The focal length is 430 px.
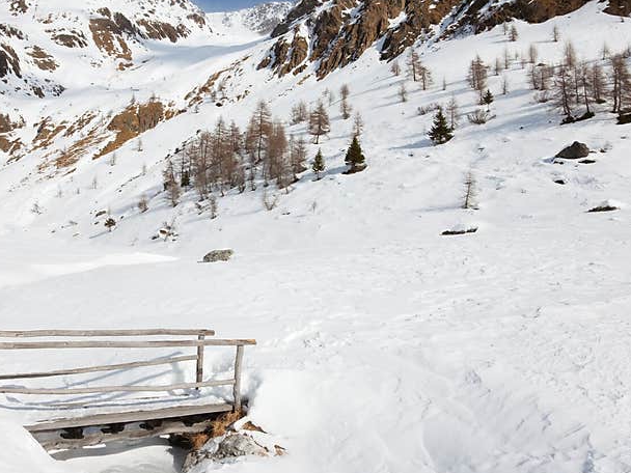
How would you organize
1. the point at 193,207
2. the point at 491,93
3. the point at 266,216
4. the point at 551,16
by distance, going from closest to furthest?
the point at 266,216 → the point at 193,207 → the point at 491,93 → the point at 551,16

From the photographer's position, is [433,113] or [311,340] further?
[433,113]

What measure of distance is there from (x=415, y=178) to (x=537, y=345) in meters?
28.7

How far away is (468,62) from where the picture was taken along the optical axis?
71.9 metres

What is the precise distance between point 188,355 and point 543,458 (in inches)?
294

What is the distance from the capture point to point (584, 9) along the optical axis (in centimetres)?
8336

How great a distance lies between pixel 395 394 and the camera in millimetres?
9027

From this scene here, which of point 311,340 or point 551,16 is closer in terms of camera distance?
point 311,340

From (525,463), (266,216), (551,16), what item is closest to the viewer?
(525,463)

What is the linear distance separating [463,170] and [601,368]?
30.3m

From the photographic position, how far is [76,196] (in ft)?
199

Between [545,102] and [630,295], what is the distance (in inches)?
1592

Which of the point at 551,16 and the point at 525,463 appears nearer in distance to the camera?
the point at 525,463

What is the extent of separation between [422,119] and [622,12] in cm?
5215

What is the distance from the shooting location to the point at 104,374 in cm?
980

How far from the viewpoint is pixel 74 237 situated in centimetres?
4774

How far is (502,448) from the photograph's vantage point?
726cm

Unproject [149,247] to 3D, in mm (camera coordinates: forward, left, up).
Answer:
(37783, 15495, -964)

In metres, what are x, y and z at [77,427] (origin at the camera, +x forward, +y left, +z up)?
(7.53, 4.50, -3.59)

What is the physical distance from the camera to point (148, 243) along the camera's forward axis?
129ft

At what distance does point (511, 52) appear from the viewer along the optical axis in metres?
71.7

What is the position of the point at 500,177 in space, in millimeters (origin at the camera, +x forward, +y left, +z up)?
(35027, -14048, 4612)

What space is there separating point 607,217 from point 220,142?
146 ft
